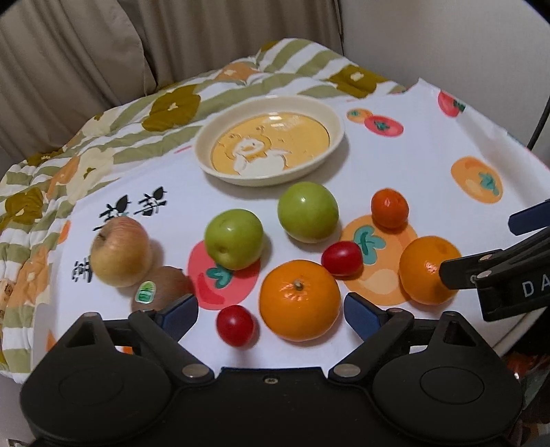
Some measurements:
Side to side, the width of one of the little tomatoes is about 3 cm.
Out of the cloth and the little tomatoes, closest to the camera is the little tomatoes.
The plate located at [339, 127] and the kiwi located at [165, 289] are 27 cm apart.
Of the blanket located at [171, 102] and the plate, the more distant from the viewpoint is the blanket.
